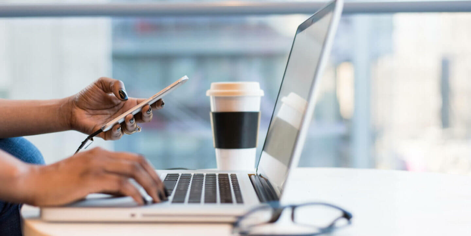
I need the width of the coffee cup located at (x=235, y=123). [m] Roughly is fine.
0.08 meters

In this image, is the black cup sleeve narrower than 0.048 meters?
no

Longest side of the coffee cup located at (x=235, y=123) — how long (m)? Roughly is fine.
0.14 meters

Guess the length of the plastic cup lid located at (x=235, y=89). [m] Roughly is fine.
0.09 meters

